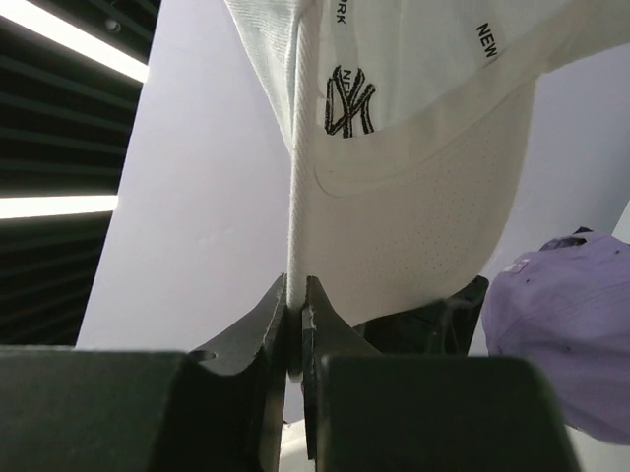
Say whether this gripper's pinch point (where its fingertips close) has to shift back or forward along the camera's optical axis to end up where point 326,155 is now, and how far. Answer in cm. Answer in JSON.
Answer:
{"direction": "forward", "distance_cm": 2.2}

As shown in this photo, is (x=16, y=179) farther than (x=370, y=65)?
Yes

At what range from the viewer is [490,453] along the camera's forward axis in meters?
0.030

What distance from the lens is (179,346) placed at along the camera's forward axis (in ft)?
2.956

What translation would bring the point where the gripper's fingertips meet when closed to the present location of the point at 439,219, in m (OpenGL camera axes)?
(0.074, 0.029, -0.062)

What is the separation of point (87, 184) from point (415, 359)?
10.023 feet

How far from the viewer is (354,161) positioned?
0.181m

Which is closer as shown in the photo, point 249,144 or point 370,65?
point 370,65

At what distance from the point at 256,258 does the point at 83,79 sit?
189.2cm

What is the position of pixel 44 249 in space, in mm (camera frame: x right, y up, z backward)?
(-1773, -48, -2498)

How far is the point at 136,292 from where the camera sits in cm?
89.9

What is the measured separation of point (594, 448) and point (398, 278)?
1.744 feet

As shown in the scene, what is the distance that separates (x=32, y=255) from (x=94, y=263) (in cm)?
59.4

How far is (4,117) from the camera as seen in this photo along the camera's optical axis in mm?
1795

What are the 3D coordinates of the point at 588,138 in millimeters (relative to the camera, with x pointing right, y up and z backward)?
(489, 186, -683)

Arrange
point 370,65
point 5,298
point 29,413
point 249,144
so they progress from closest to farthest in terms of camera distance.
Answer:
1. point 29,413
2. point 370,65
3. point 249,144
4. point 5,298

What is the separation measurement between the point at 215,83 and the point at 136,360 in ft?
2.787

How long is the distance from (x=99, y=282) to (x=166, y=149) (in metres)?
0.362

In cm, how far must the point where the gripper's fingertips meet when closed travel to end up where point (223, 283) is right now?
74.0

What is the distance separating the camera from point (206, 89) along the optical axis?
2.610ft

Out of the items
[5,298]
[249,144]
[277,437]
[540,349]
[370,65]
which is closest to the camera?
[277,437]

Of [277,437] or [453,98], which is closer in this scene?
[277,437]

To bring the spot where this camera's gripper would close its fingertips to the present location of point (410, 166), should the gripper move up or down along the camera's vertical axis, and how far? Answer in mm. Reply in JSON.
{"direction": "up", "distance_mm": 55}

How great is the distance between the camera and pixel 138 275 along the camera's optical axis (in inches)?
35.11

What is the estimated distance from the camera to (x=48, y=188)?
2.346 m

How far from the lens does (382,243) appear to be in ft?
0.664

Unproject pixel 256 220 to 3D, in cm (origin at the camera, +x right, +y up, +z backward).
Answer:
(-12.5, 4.5, -82.2)
